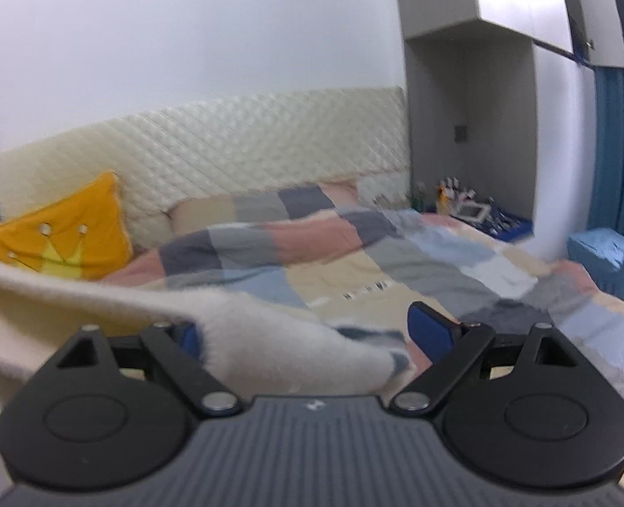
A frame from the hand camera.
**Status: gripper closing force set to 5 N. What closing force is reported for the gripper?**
5 N

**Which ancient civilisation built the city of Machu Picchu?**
Machu Picchu was built by the Inca civilisation.

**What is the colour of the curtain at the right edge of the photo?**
Blue

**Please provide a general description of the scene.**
The photo shows a bedroom with a bed covered in patchwork-style bedding in front of a pale, quilted headboard. A cushion and a pillow rest near the headboard, and a cabinet with an open recess stands to the right. The dark jaws of a gripper are visible in the foreground, with a pale, soft fabric item behind them.

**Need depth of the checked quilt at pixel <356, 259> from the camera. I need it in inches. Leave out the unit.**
36.0

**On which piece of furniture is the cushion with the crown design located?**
On the bed

